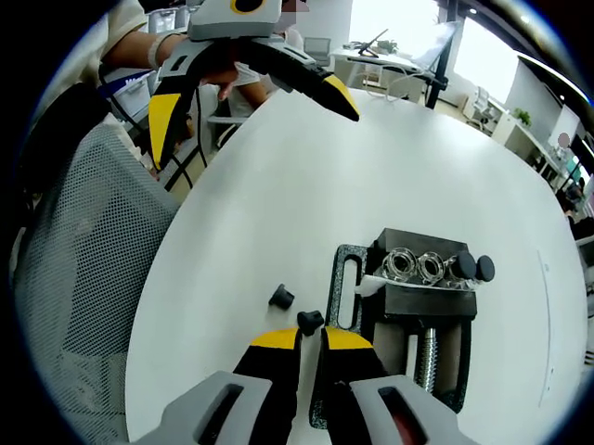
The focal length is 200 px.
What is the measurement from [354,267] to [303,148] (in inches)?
6.89

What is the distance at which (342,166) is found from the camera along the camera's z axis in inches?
8.99

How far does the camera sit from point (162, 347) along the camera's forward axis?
0.375ft

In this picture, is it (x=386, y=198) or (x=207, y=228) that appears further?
(x=386, y=198)

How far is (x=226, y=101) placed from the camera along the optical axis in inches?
28.50

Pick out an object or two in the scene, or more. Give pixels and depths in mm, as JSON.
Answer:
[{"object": "grey rubber stopper", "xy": [309, 321], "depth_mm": 126}, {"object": "dark stopper", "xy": [279, 298], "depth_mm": 133}]

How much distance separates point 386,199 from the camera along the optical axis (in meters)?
0.20

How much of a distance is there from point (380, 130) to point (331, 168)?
6.09 inches

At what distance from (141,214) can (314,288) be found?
0.681 feet

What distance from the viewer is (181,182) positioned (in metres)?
1.28

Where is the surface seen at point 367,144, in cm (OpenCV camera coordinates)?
(8.9, -13.4, 26.1)

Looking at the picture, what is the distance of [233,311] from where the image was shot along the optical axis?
0.14 metres

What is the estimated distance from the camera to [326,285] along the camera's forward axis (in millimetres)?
151

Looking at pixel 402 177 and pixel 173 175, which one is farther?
pixel 173 175

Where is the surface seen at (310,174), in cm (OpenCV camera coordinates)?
(0.4, -6.8, 21.9)

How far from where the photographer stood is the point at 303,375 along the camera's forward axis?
112mm

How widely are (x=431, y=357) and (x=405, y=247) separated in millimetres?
75

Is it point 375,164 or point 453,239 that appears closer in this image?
point 453,239
